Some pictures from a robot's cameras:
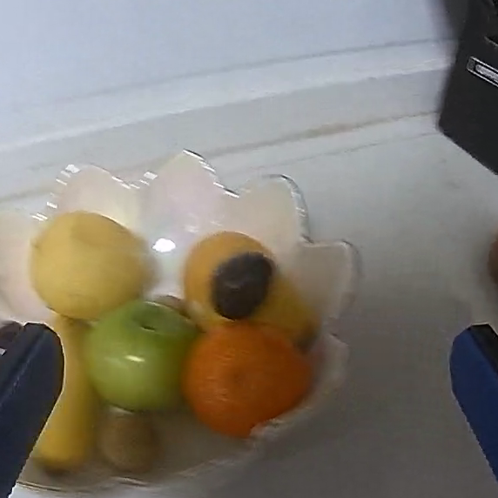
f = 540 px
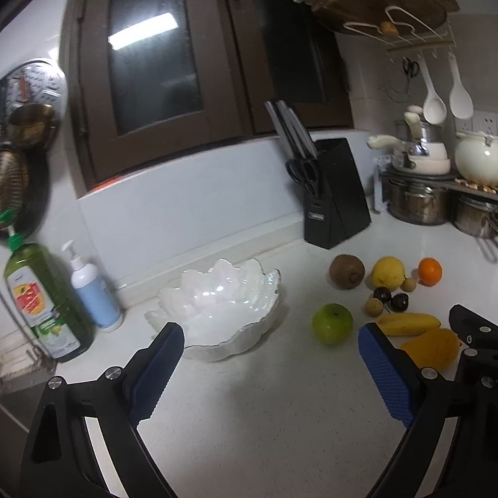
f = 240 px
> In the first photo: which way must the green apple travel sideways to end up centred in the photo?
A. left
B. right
B.
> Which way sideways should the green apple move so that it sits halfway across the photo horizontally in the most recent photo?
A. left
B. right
A.
